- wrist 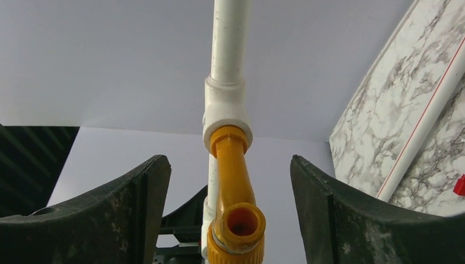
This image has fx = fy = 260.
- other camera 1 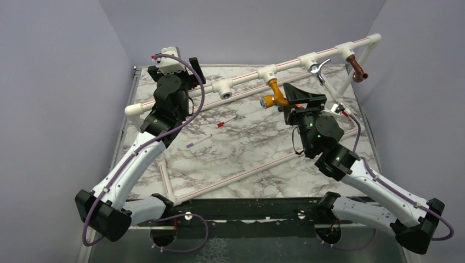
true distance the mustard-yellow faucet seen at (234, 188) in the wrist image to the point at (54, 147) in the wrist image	309.5 cm
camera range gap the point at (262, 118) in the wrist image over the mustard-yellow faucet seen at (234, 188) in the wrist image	75.9 cm
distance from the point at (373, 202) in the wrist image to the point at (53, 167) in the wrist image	320.7 cm
